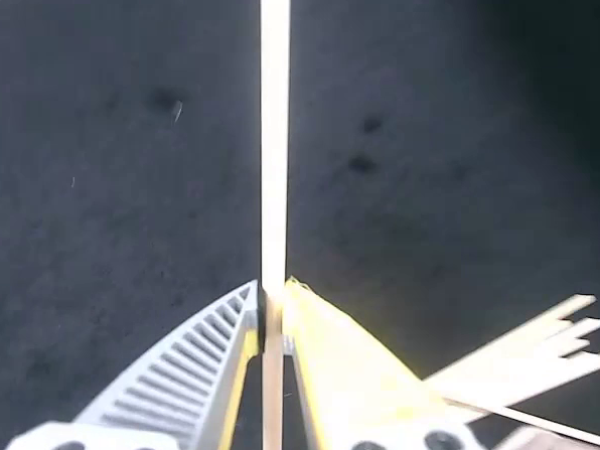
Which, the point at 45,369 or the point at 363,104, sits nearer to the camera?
the point at 45,369

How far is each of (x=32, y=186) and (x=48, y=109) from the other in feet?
0.19

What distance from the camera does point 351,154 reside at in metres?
0.36

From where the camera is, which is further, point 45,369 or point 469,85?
point 469,85

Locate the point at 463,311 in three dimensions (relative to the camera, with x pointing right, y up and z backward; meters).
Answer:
(0.122, -0.064, -0.345)

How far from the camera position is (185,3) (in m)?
0.36

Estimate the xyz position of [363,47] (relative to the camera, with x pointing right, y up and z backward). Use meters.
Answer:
(0.052, 0.144, -0.374)

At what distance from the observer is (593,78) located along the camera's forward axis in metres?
0.40

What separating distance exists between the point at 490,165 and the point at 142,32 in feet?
0.96

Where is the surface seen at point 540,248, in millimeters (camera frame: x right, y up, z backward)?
(186, -18, -362)

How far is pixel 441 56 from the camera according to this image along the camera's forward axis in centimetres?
38.1

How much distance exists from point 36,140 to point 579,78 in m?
0.44

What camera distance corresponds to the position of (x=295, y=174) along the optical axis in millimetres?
348

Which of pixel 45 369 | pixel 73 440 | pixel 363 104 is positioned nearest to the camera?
pixel 73 440

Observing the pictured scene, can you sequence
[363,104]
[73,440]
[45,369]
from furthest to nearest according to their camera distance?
1. [363,104]
2. [45,369]
3. [73,440]

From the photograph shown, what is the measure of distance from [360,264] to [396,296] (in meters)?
0.04

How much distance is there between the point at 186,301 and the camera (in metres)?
0.32

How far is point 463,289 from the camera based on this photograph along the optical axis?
1.142 ft

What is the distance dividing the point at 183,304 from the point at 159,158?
0.358 feet

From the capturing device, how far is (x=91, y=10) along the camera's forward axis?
351 mm

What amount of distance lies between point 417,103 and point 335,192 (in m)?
0.10

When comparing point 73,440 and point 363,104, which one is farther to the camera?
point 363,104

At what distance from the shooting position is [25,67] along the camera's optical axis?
1.106 ft
